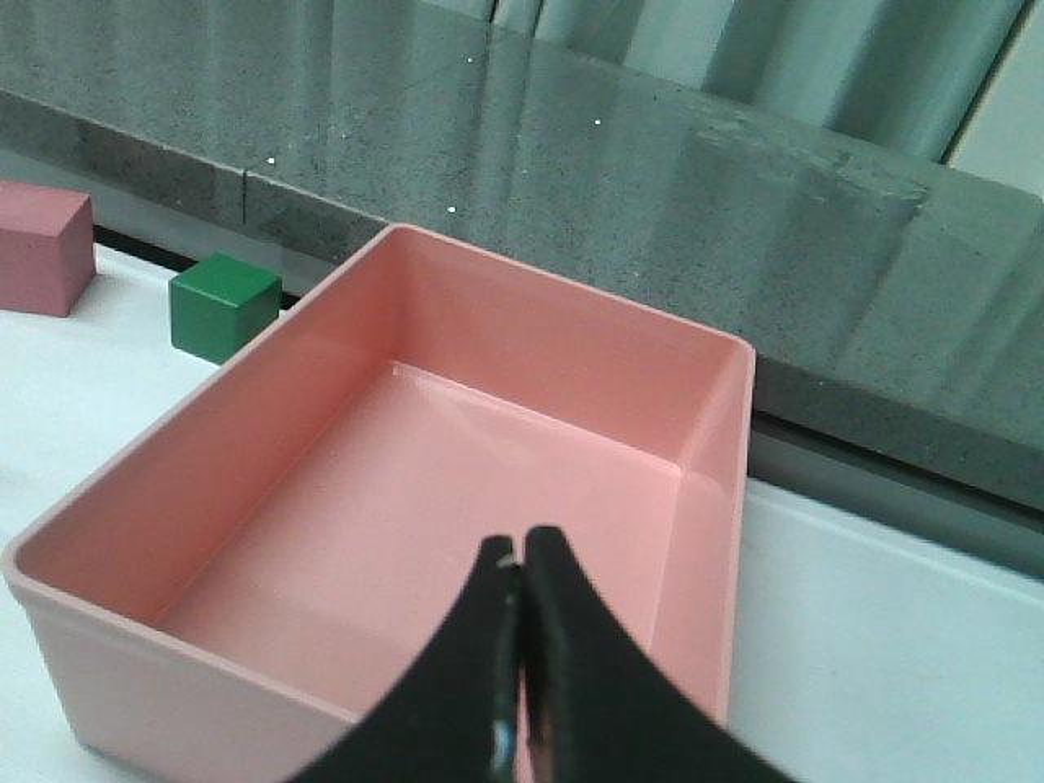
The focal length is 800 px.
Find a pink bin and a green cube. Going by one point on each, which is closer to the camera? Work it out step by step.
Pink bin: pixel (234, 588), depth ≈ 37.2 cm
Green cube: pixel (222, 297), depth ≈ 48.3 cm
Depths: 37.2 < 48.3
Closer to the camera: pink bin
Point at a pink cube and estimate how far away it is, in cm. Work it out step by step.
Location: (44, 221)
Edges: (47, 188), (47, 314)
Size in pixels = 314 - 188 = 126 px
Real size ≈ 8.3 cm
Depth = focal length * real size / size in pixels = 800 * 8.3 / 126 = 52.7 cm
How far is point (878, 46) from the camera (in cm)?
92.1
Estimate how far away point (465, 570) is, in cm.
41.1
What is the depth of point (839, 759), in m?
0.377
